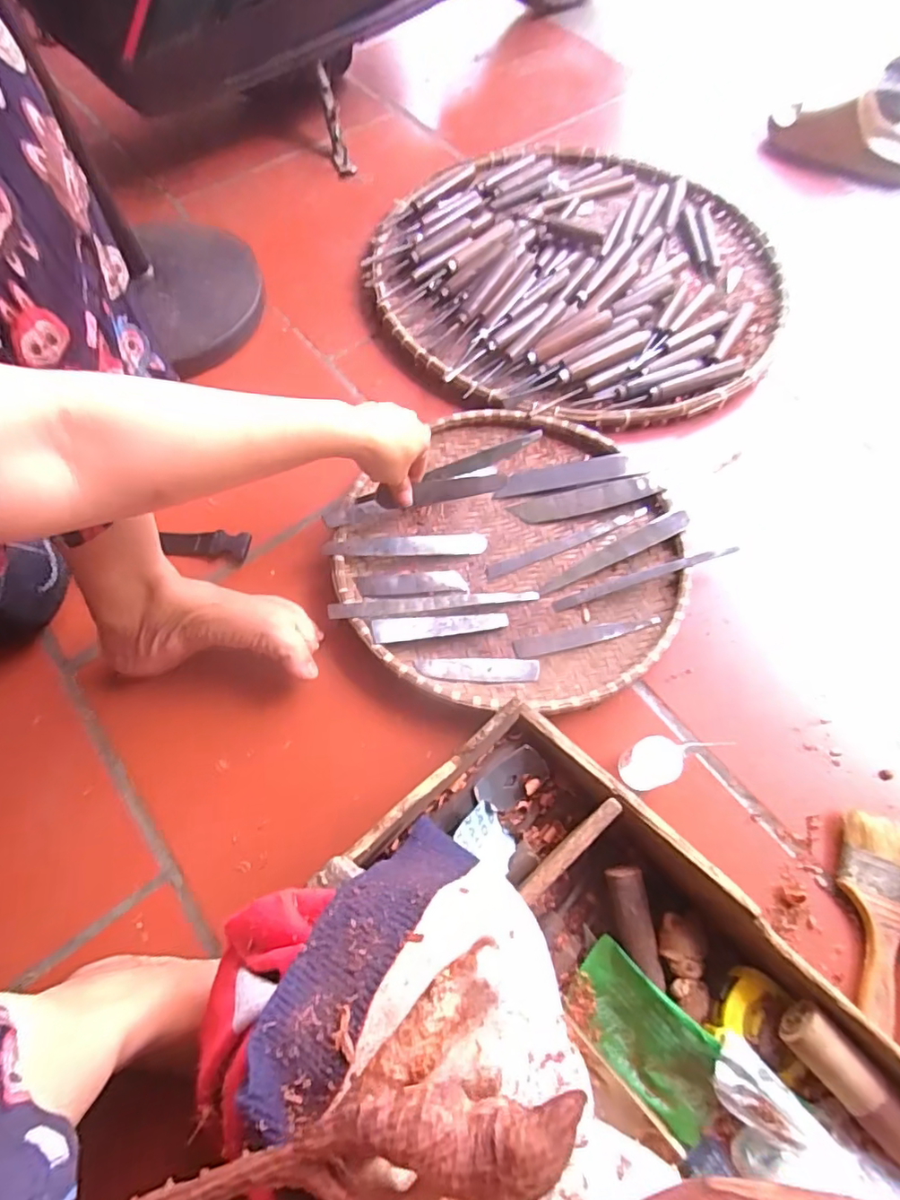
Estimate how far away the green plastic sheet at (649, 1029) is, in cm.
36.9
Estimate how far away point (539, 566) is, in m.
0.542
